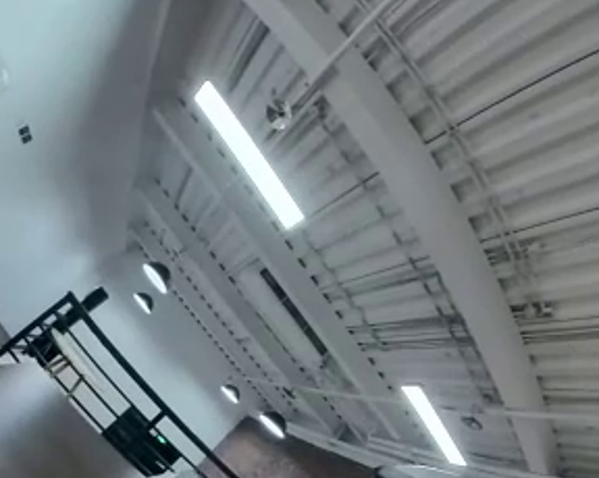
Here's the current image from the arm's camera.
> Nearer to camera: pixel <498, 368>, or pixel <23, 206>?
pixel <498, 368>
> Distance from camera: which is greater, pixel <254, 225> or pixel <404, 32>?
pixel <254, 225>
> Please determine how far apart pixel <502, 229> and pixel <498, 368> are. Use m. Digits only.
1.01
> What distance separates pixel <121, 264> from the camera, in m? Digits only.
5.10
> Find the distance between pixel <194, 354> and the camera. Use m. Digits only.
5.23
> From the camera, how far is pixel <502, 229>, in m? Digits only.
1.87
> In three-dimensional space, how far apart are pixel <254, 225> and pixel <194, 354>, in m? Digits only.
3.17
